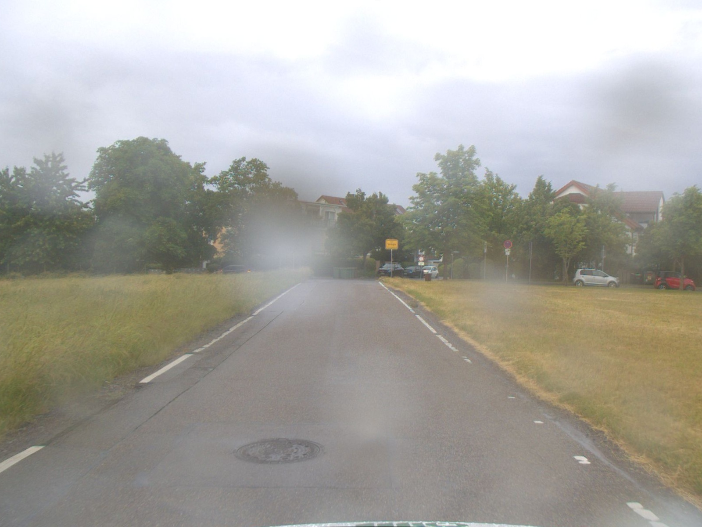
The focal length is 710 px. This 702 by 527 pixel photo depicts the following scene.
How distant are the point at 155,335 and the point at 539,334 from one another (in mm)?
7678

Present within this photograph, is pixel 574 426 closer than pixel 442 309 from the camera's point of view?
Yes

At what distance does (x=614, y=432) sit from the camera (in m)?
6.63

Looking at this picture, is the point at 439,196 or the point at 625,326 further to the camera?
the point at 439,196

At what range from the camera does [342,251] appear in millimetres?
74238

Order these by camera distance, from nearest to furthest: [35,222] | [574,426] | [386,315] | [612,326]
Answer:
1. [574,426]
2. [612,326]
3. [386,315]
4. [35,222]

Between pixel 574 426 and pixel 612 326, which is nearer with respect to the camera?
pixel 574 426

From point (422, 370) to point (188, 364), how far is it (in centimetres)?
362

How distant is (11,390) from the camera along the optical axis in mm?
7270

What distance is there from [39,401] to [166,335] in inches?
132

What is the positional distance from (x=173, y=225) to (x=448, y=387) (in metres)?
48.3

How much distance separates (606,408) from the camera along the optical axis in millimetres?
7344

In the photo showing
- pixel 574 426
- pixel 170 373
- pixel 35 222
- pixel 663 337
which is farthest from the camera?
pixel 35 222

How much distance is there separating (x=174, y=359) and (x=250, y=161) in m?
49.8

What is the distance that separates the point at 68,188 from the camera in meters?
53.4

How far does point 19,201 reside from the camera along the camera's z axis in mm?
51246

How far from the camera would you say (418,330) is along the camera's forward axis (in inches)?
627

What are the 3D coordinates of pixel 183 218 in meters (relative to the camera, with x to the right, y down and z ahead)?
(-14.36, -3.66, 61.42)

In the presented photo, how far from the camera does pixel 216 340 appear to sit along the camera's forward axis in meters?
14.6

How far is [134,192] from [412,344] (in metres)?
43.8

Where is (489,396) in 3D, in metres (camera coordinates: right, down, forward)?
(1.64, 1.50, 8.32)

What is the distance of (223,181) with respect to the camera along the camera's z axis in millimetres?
60851

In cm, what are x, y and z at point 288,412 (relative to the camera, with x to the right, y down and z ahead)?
(-64, 147, 736)
